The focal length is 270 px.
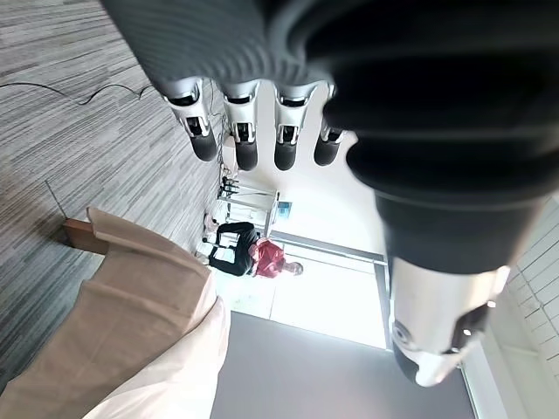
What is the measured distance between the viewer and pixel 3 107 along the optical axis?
60.7cm

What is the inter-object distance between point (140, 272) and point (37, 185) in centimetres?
35.2

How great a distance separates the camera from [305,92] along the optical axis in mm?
125

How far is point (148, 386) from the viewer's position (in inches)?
22.72

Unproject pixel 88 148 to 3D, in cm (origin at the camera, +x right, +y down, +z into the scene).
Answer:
(-63.9, -24.8, 89.8)

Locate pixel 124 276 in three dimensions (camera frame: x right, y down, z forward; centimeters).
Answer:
(-45.5, 14.6, 78.0)

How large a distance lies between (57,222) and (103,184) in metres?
0.225

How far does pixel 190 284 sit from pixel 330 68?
84.7 centimetres

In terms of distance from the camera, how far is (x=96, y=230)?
2.688 ft

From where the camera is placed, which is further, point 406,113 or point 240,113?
point 240,113

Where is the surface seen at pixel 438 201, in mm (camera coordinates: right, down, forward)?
(40, -6, 71)

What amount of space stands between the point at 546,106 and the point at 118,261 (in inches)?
36.69

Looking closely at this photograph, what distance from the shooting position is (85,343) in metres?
0.654

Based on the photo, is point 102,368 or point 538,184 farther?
point 102,368

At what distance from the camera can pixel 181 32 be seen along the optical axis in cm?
7.1

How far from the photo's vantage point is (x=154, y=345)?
26.96 inches

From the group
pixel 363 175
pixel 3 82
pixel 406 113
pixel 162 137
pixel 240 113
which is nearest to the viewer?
pixel 406 113

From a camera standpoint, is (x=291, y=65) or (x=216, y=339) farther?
(x=216, y=339)

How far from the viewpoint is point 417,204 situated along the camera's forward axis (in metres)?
0.077

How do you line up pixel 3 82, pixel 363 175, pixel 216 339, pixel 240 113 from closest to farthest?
pixel 363 175 → pixel 240 113 → pixel 3 82 → pixel 216 339

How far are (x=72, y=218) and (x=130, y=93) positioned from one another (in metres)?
0.516

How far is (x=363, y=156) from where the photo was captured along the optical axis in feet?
0.263

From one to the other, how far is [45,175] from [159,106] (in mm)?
656
